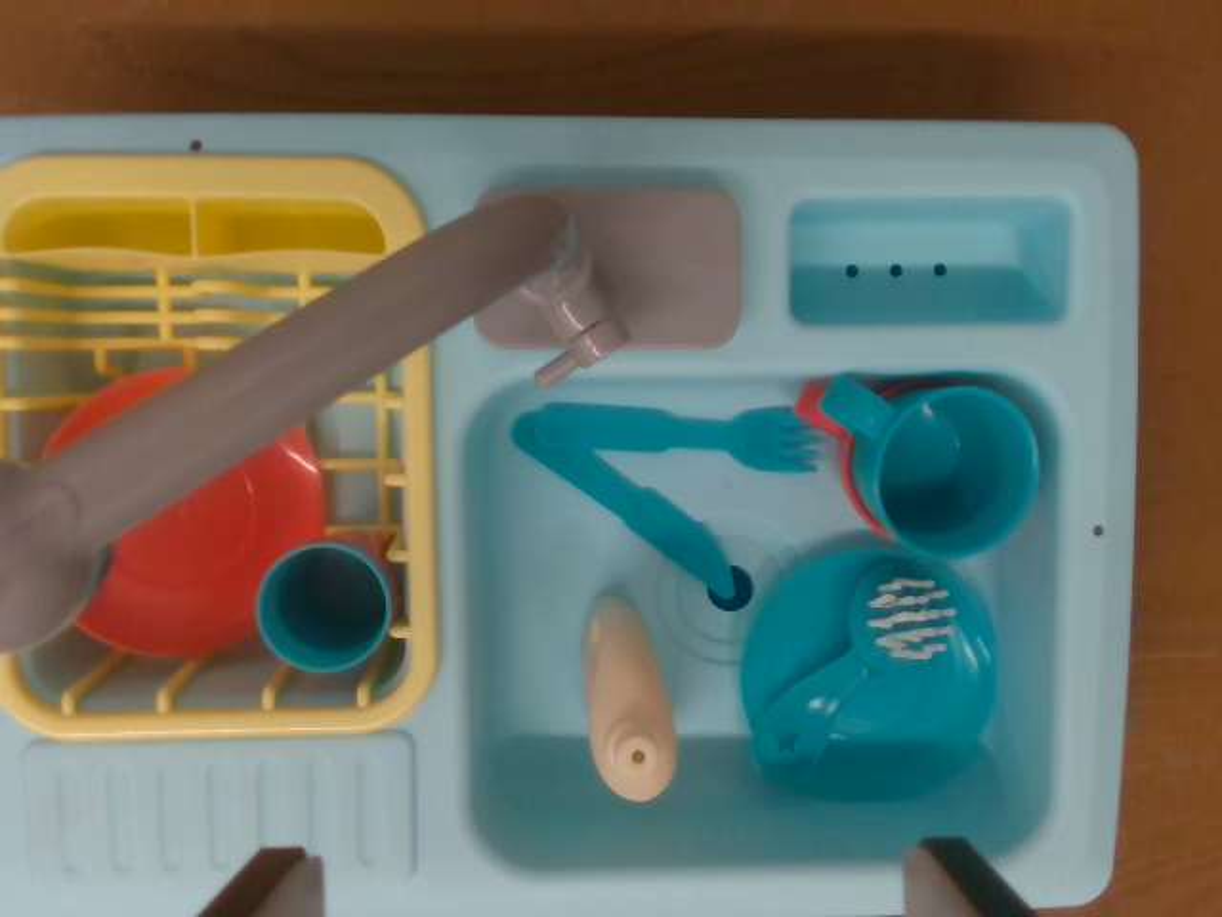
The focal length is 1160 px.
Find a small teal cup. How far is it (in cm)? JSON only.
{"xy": [944, 469], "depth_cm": 43.1}
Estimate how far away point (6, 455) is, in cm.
37.4
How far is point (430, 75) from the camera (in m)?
0.471
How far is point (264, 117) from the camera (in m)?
0.384
